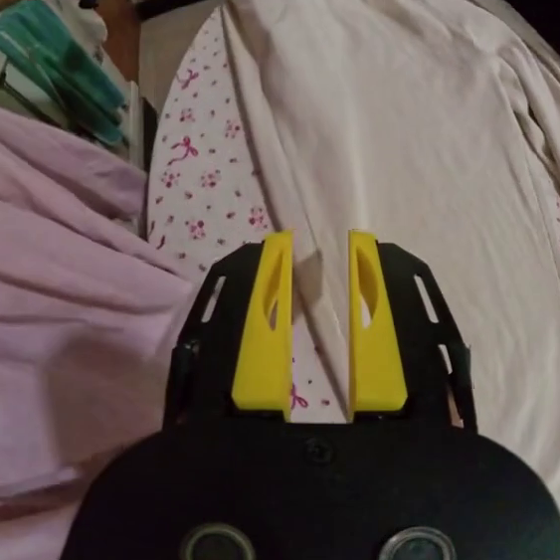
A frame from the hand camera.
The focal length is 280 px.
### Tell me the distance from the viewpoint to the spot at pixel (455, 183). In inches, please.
Approx. 8.8 in.

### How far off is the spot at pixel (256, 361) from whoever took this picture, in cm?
Approx. 7.5 cm.

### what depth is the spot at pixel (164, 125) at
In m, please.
Approx. 0.264 m.

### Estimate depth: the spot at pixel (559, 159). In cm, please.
Approx. 19.8 cm.

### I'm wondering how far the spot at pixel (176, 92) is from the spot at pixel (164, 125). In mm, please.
Approx. 46 mm.

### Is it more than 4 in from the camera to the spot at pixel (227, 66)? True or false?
True.

